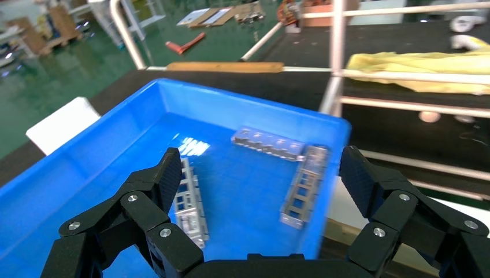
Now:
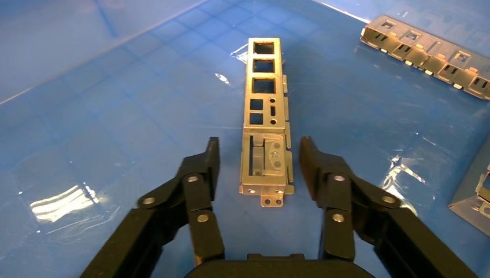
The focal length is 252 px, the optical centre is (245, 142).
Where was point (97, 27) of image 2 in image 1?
[76, 176]
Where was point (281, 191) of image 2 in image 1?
[200, 239]
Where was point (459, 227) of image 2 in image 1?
[288, 229]
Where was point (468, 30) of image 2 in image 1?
[280, 129]
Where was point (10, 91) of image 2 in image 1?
[24, 233]
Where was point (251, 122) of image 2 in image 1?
[179, 209]
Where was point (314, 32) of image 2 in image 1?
[208, 143]
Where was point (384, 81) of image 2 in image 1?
[249, 164]
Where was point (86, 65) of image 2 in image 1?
[71, 201]
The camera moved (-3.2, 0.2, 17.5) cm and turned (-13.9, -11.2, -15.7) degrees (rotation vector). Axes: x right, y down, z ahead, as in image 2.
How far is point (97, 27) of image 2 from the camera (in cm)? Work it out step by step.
Same point in image 1: (76, 176)
Lens distortion: small
Without the rotation = (76, 176) rotated by (13.9, 11.2, 15.7) degrees = (143, 78)
Disparity in y = 78 - 27 = 51 px
Pixels from centre = 78 - 142 = -64 px
Depth = (focal length × move down - pixels from centre × move ahead) / disparity = (252 × 0.2 - (-64) × 17.5) / 51 = (50.4 - (-1120)) / 51 = 1170.4 / 51 = 22.9 cm
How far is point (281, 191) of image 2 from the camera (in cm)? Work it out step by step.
Same point in image 1: (200, 239)
Lens distortion: small
Without the rotation = (200, 239) rotated by (13.9, 11.2, 15.7) degrees = (236, 165)
Disparity in x = 236 - 281 = -45 px
Pixels from centre = 236 - 245 = -9 px
Depth = (focal length × move right - pixels from centre × move ahead) / disparity = (252 × (-3.2) - (-9) × 17.5) / (-45) = (-806.4 - (-157.5)) / (-45) = -648.9 / (-45) = 14.4 cm
